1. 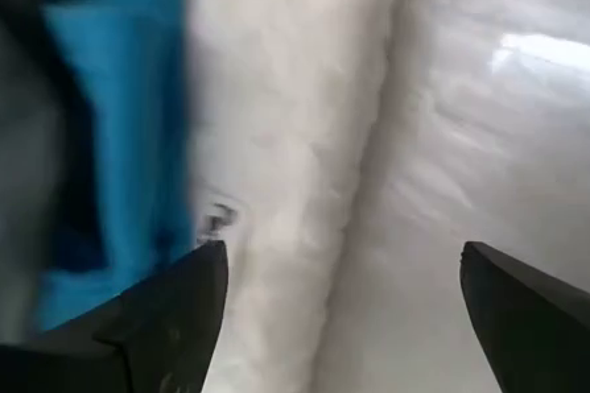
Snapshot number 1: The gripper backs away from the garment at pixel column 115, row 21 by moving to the right.
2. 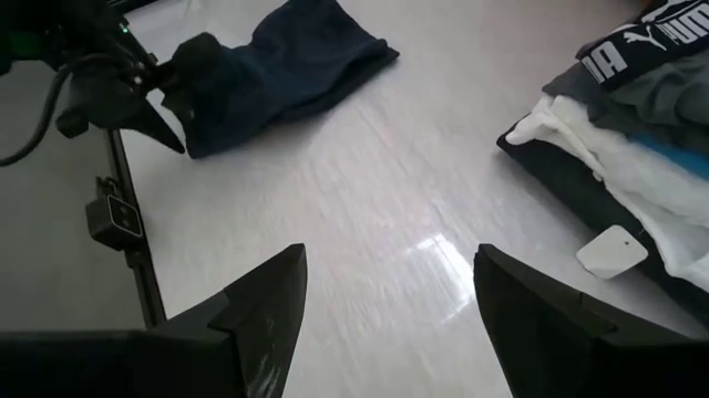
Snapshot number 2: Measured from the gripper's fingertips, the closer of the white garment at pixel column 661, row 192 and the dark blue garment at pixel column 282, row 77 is the white garment.
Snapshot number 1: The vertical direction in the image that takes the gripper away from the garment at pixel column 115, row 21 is down.
